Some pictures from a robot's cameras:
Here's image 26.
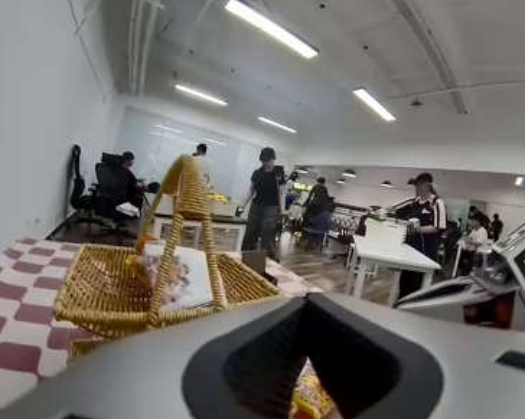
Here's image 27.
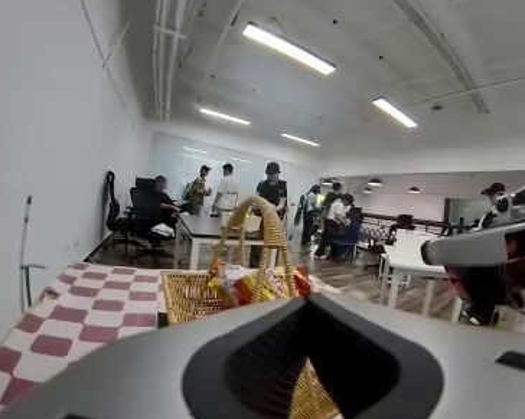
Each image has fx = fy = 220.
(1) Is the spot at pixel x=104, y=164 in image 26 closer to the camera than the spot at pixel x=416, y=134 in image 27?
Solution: yes
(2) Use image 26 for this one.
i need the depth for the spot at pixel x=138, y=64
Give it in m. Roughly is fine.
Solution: ~3.0 meters
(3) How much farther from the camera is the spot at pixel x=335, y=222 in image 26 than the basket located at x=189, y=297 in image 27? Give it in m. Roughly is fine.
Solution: 4.0 meters
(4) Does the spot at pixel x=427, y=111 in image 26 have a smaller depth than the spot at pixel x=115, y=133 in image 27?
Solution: no
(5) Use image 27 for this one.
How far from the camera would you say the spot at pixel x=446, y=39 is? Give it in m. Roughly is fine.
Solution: ~1.6 meters
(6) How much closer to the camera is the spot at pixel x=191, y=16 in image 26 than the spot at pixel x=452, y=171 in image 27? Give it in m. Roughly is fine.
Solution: 0.5 meters
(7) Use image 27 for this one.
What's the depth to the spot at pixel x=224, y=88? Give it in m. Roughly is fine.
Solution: ~4.7 meters
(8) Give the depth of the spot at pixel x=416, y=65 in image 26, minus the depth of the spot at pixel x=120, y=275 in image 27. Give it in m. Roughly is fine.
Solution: 1.7 meters
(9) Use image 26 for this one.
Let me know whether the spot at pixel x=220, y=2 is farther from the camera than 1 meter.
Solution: yes
